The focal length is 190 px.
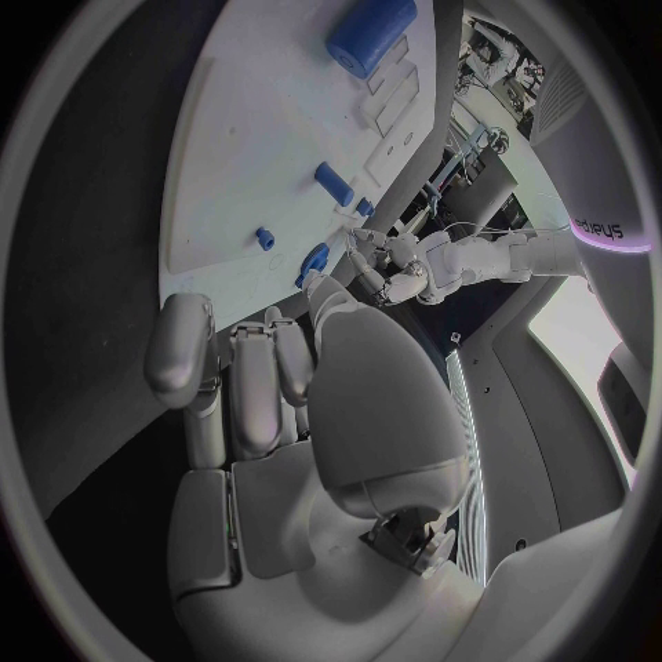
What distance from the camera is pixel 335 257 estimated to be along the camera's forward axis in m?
0.40

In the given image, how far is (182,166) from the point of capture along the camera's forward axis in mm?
60

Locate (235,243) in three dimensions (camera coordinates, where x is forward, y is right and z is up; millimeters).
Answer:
(129, -72, 55)

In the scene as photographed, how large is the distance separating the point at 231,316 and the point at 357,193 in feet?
0.76

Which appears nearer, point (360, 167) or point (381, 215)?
point (360, 167)

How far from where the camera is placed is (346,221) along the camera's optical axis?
0.30 m

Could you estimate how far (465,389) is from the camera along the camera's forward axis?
2272mm

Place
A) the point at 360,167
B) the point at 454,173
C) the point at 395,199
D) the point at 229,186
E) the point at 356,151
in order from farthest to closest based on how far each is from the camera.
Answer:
1. the point at 454,173
2. the point at 395,199
3. the point at 360,167
4. the point at 356,151
5. the point at 229,186

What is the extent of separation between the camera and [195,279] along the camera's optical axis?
13.0 centimetres

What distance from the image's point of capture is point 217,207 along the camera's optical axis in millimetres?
94

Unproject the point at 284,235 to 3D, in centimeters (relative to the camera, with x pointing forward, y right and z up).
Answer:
(18.6, -4.5, 8.2)

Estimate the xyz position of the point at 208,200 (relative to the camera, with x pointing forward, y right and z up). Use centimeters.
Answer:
(8.6, -6.9, 6.1)

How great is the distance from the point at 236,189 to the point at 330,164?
10.7 centimetres

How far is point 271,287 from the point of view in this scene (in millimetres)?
258

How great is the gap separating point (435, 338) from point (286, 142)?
134.04 inches

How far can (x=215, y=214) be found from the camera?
0.318 feet

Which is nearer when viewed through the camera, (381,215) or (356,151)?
(356,151)

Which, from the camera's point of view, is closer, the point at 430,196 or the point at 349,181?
the point at 349,181

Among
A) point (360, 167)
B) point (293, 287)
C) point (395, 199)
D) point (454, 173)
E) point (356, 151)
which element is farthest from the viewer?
point (454, 173)

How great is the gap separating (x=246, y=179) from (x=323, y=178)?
7.1 centimetres

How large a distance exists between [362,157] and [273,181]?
14.3 cm

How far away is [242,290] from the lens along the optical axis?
0.660 ft

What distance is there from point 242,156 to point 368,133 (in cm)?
16.3
